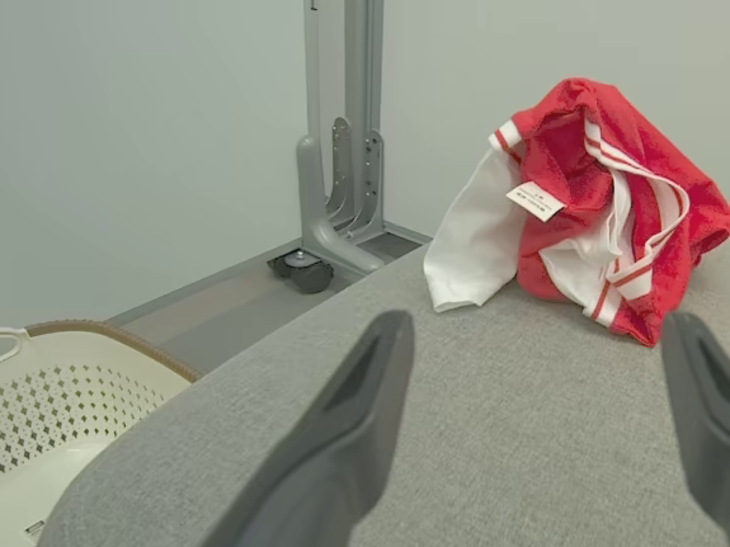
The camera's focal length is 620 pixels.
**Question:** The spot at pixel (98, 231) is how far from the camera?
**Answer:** Close to 81.8 centimetres.

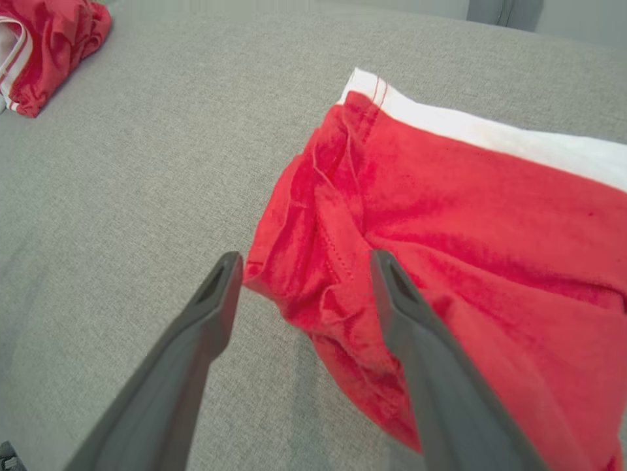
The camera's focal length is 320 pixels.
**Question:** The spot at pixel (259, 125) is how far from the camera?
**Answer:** Close to 25.3 centimetres.

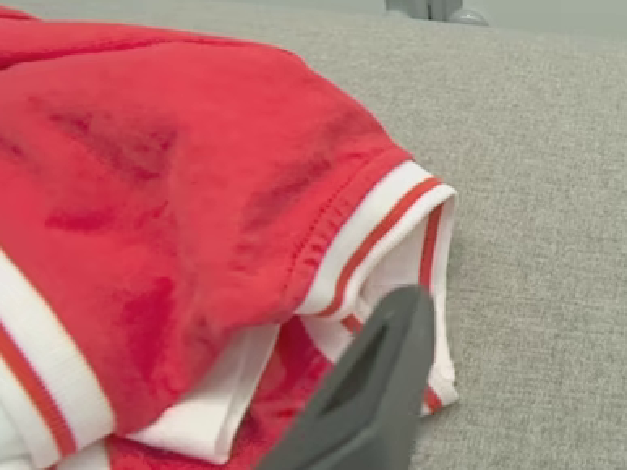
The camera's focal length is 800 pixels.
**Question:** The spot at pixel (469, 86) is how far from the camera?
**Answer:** Close to 34.1 centimetres.

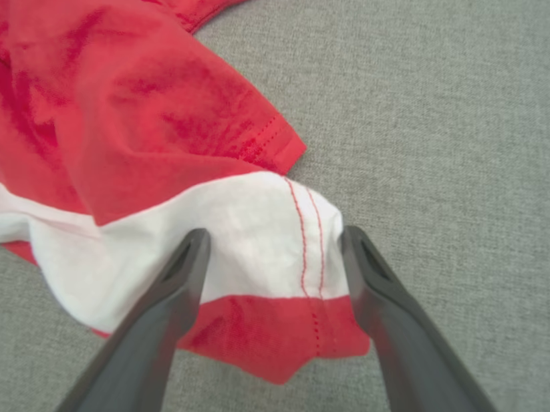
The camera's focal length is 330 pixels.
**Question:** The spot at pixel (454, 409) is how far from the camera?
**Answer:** Close to 5.6 centimetres.

